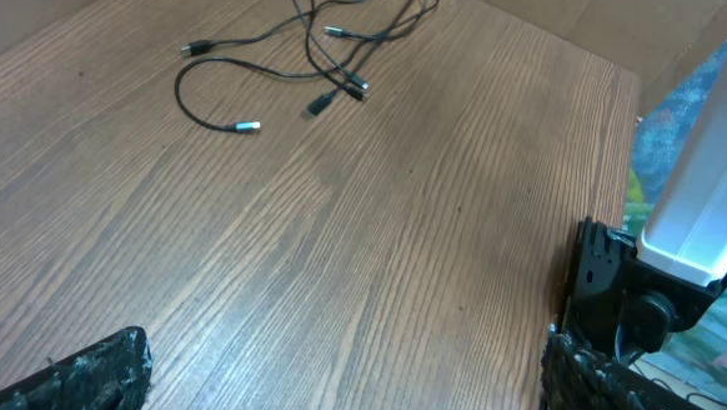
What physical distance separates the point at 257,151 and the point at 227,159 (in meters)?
0.037

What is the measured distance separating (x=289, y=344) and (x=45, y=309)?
0.734 feet

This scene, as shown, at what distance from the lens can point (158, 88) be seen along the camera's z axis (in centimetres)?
51.4

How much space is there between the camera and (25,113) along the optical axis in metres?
0.456

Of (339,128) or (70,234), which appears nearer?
(70,234)

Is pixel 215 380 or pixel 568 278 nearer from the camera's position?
pixel 215 380

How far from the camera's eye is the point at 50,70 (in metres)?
0.494

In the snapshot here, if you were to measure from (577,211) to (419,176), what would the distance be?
225mm

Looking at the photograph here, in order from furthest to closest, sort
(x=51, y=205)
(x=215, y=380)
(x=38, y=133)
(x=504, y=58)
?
(x=504, y=58), (x=38, y=133), (x=51, y=205), (x=215, y=380)

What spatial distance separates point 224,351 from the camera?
0.373m

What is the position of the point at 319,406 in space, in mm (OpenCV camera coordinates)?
(-41, 184, 367)

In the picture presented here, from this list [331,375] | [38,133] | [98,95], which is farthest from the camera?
[98,95]

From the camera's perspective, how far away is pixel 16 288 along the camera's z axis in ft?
1.189

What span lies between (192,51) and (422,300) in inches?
17.64

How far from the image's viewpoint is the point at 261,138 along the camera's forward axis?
1.664 feet

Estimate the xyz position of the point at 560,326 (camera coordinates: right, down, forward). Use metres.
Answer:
(0.221, 0.137, 0.457)

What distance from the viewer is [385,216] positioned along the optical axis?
486mm

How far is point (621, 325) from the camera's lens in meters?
0.356

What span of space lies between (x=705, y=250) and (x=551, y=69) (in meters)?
0.491

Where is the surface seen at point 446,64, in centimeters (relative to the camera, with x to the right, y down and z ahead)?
(13.3, -22.7, 65.8)

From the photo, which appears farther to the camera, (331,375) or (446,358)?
(446,358)

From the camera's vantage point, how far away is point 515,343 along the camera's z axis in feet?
1.440

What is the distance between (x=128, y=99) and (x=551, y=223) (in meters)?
0.562
